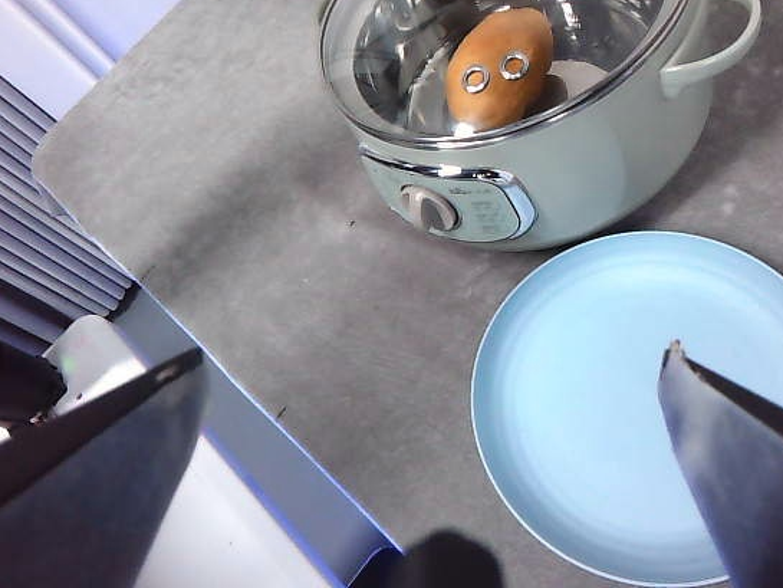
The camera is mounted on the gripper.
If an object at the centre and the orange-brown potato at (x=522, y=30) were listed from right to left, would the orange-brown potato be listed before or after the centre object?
before
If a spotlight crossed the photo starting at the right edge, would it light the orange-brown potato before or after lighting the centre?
before
